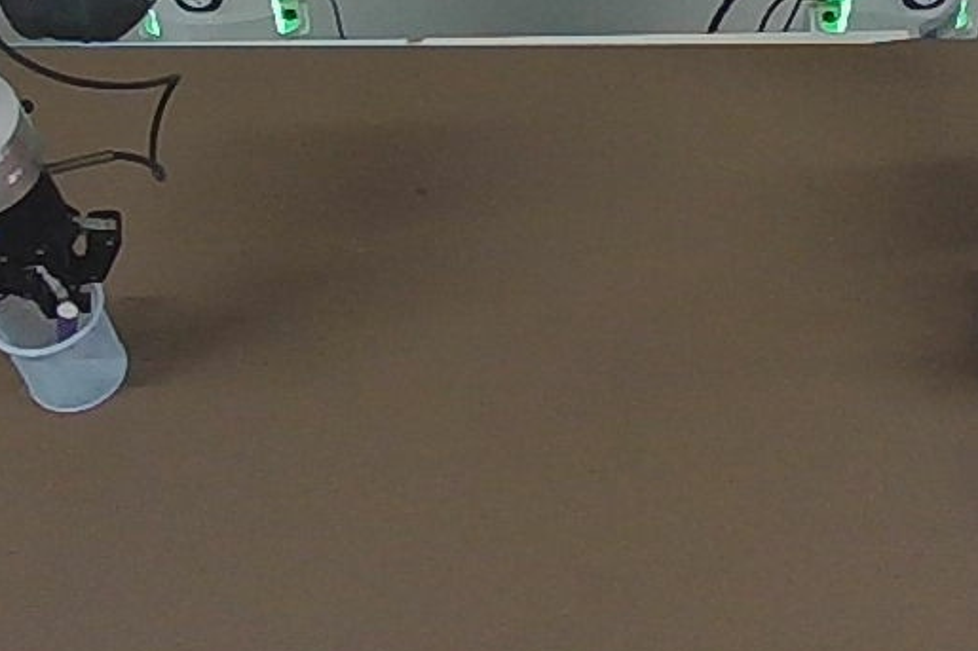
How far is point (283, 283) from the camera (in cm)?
105.9
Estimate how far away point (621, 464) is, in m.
0.964
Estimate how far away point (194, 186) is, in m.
1.127
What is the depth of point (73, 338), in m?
0.931
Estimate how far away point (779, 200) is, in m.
1.128
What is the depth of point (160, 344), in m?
1.019
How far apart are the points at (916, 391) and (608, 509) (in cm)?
29.1
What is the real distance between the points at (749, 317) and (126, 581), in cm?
56.0
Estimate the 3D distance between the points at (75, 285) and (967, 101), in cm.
86.6
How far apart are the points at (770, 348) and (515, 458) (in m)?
0.247
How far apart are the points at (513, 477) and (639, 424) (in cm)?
11.6
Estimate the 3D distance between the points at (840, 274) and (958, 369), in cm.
13.6
